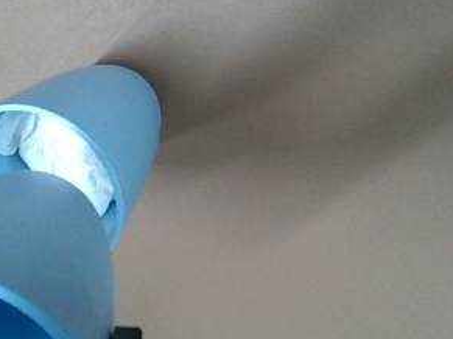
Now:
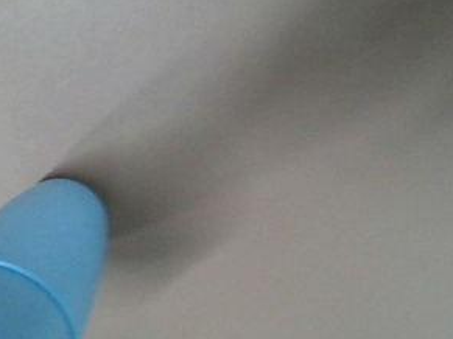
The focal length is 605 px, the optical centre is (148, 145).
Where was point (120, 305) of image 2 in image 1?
[170, 220]
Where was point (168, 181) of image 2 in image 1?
[233, 69]
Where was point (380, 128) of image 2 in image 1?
out of view
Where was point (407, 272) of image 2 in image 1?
out of view
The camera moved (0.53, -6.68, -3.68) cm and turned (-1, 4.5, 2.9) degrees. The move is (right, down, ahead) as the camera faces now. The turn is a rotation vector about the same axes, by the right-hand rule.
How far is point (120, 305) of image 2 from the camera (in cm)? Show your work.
Match in image 1: (170, 220)
Lens distortion: small
Without the rotation = (170, 220) rotated by (1, -4.5, -2.9) degrees = (126, 209)
Parallax in y = 209 - 305 = -96 px
Pixels from centre = 209 - 145 = 64 px
Depth = (focal length · move down - pixels from centre · move ahead) / parallax = (605 · (-6.68) - 64 · (-3.68)) / (-96) = (-4041.4 - (-235.52)) / (-96) = -3805.88 / (-96) = 39.6 cm
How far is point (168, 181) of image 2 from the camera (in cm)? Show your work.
Match in image 1: (233, 69)
Lens distortion: small
Without the rotation = (233, 69) rotated by (1, -4.5, -2.9) degrees = (181, 56)
Parallax in y = 56 - 181 = -125 px
Pixels from centre = 56 - 145 = -89 px
Depth = (focal length · move down - pixels from centre · move ahead) / parallax = (605 · (-6.68) - (-89) · (-3.68)) / (-125) = (-4041.4 - 327.52) / (-125) = -4368.92 / (-125) = 35.0 cm
